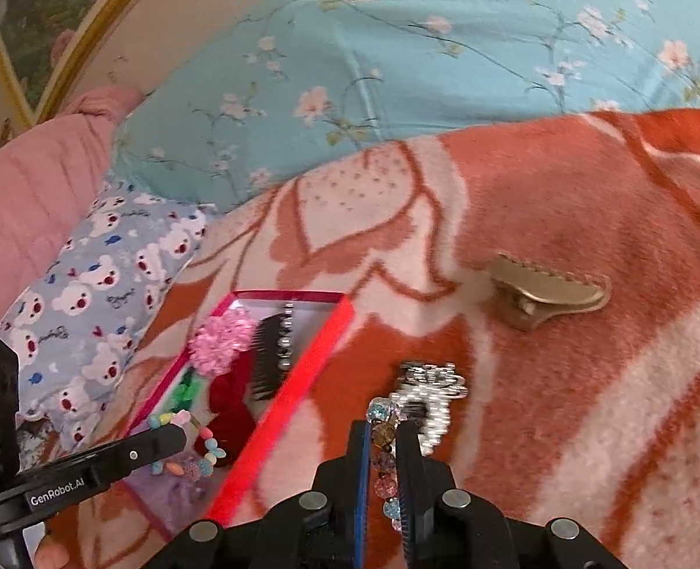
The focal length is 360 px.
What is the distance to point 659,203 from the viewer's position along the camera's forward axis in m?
0.250

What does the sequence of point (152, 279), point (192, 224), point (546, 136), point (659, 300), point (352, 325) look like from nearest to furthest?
point (659, 300) → point (352, 325) → point (546, 136) → point (152, 279) → point (192, 224)

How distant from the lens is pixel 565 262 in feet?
0.921

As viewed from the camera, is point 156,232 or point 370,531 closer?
point 370,531

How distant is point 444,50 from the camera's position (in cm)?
41.5

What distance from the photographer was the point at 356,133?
0.529 meters

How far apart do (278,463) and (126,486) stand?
19.2cm

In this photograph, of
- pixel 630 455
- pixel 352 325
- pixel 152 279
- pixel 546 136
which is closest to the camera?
pixel 630 455

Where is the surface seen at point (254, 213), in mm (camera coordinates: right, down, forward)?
(-171, -130, 619)

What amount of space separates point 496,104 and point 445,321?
0.336m

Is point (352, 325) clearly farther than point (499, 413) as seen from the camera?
Yes

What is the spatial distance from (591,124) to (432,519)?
501mm

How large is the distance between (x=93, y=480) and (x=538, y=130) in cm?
54.9

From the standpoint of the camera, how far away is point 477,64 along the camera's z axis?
413mm

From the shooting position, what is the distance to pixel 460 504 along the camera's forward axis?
64mm

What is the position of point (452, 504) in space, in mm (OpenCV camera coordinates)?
(22, 47, 64)

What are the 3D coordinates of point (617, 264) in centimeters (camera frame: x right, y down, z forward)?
(22.4, -2.6, 24.2)

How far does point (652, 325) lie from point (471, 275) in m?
0.186

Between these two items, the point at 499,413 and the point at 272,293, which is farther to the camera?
the point at 272,293

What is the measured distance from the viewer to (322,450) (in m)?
0.261

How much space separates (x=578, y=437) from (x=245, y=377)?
0.969 feet

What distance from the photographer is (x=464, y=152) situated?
430mm

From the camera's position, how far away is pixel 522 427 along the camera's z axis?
0.637 ft
